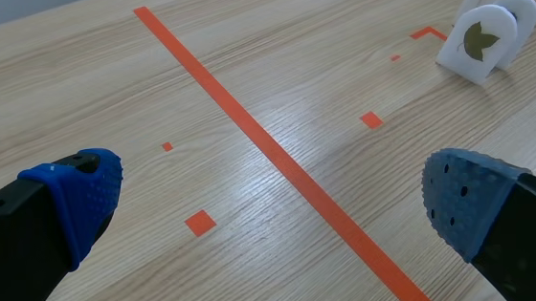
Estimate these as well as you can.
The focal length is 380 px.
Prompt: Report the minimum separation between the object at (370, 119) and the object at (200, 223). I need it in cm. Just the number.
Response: 19.9

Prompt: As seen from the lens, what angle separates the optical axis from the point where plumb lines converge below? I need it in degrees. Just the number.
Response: 37

